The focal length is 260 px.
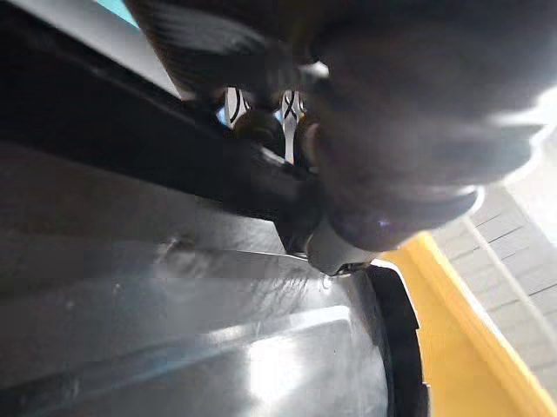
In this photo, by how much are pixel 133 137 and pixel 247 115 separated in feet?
0.15

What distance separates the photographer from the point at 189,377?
0.312 feet

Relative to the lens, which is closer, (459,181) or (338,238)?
(459,181)

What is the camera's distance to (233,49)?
0.07 meters

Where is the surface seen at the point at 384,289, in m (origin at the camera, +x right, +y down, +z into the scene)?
(0.077, 0.059, 0.210)

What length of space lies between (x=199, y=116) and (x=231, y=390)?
0.342 feet

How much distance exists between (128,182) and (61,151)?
0.02 metres

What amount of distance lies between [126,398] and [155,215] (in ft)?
0.18

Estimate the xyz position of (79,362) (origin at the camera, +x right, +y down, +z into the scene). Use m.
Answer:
(-0.059, 0.041, 0.073)

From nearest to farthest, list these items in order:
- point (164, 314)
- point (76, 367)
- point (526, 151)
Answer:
point (526, 151) < point (76, 367) < point (164, 314)

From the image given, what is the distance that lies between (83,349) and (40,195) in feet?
0.14

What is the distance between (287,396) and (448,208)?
0.379ft

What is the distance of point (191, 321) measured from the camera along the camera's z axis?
0.10 meters

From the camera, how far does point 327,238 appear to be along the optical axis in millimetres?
86

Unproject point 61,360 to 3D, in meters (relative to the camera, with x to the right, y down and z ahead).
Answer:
(-0.062, 0.039, 0.070)

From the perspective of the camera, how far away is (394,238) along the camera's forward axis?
0.07 meters

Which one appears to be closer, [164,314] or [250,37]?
[250,37]

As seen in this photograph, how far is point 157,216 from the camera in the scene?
8.7 centimetres

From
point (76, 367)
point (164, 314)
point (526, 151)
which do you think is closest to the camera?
point (526, 151)

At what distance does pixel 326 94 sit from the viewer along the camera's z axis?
0.06 m

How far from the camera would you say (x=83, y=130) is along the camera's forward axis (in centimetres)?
6.0

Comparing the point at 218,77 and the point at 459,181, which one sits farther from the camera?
the point at 218,77

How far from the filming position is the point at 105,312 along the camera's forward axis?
0.08 meters
